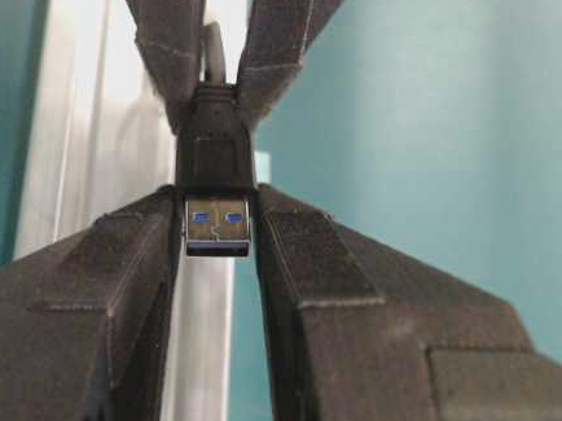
Q: Between point (196, 218) and point (227, 380), what's closest to the camera?
A: point (196, 218)
Q: I want to know how far point (342, 149) is from the camera.
A: 27.1 cm
Q: What is the depth value of point (128, 165)?
A: 23.8 cm
Q: What's the distance from my viewpoint to point (245, 189)?
A: 15.7 cm
Q: Would you say point (348, 80) or point (394, 378) is farther from the camera?
A: point (348, 80)
